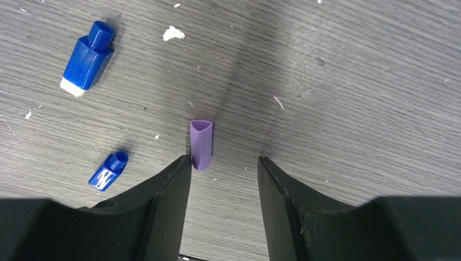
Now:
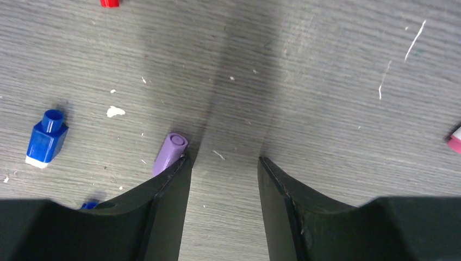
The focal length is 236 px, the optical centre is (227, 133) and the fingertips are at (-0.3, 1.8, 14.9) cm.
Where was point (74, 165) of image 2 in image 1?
[110, 102]
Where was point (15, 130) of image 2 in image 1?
[51, 49]
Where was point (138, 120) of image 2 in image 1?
[198, 48]
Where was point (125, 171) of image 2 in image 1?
[167, 114]
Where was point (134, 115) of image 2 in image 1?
[194, 40]
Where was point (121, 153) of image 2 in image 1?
[167, 91]
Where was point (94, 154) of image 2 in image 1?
[136, 90]
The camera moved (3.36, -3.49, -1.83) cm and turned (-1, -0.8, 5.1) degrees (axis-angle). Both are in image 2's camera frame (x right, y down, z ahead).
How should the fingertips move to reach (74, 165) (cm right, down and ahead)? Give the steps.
Match in image 1: (110, 102)
Lens distortion: small
Without the rotation = (110, 102) rotated by (1, 0.8, -5.1) degrees = (111, 108)
Disparity in y = 108 - 165 = -57 px
Pixels from centre = 108 - 133 = -25 px
Depth = (focal length · move down - pixels from centre · move ahead) / disparity = (236 · (-3.49) - (-25) · (-1.83)) / (-57) = (-823.64 - 45.75) / (-57) = -869.39 / (-57) = 15.3 cm
Right of the camera = (x - centre x) · depth / focal length = (74 - 227) · 15.3 / 236 = -9.9 cm
Down from the camera = (y - centre y) · depth / focal length = (165 - 133) · 15.3 / 236 = 2.1 cm
From the fingertips = (right, down, depth) - fingertips = (-9.9, 2.1, 15.3) - (-0.3, 1.8, 14.9) = (-9.6, 0.3, 0.4) cm
Between the fingers? no
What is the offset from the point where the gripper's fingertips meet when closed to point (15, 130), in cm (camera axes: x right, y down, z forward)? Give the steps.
Match in image 1: (51, 49)
Lens distortion: small
Without the rotation = (51, 49) rotated by (1, 0.8, -5.1) degrees = (48, 61)
Disparity in y = 61 - 130 = -69 px
Pixels from centre = 61 - 133 = -72 px
Depth = (focal length · move down - pixels from centre · move ahead) / disparity = (236 · (-3.49) - (-72) · (-1.83)) / (-69) = (-823.64 - 131.76) / (-69) = -955.4 / (-69) = 13.8 cm
Right of the camera ≈ -12.6 cm
Down from the camera ≈ -0.2 cm
From the fingertips = (right, down, depth) - fingertips = (-12.6, -0.2, 13.8) - (-0.3, 1.8, 14.9) = (-12.3, -2.0, -1.1) cm
Between the fingers? no
